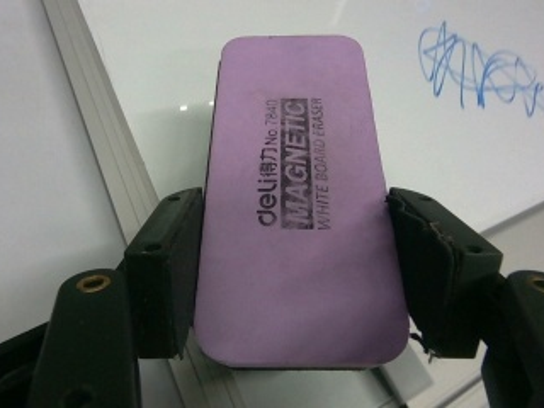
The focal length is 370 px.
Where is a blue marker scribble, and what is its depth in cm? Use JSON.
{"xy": [498, 73], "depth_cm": 25.6}
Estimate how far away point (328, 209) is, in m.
0.096
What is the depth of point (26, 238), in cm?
13.8
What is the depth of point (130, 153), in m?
0.157
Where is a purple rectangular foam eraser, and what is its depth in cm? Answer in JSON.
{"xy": [301, 301], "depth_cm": 8.6}
